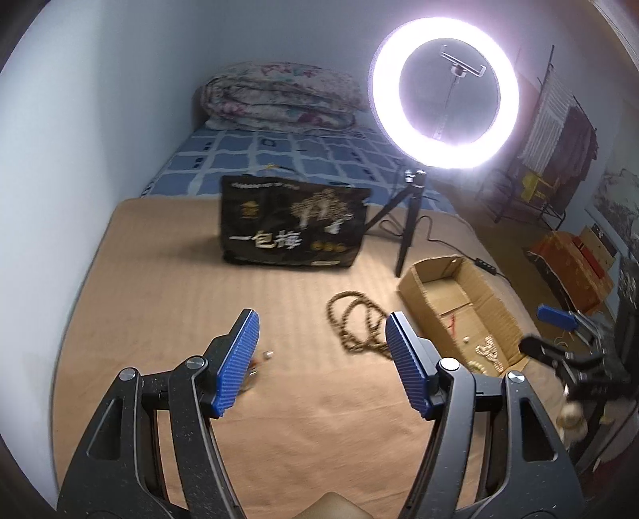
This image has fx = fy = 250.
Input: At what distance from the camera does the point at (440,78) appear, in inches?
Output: 10.6 inches
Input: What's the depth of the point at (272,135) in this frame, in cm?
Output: 95.5 centimetres
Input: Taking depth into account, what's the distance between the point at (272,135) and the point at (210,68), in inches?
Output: 20.8 inches
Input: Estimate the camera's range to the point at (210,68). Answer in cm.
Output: 86.0 centimetres
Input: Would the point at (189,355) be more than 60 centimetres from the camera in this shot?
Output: No
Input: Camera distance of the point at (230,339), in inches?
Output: 3.4 inches
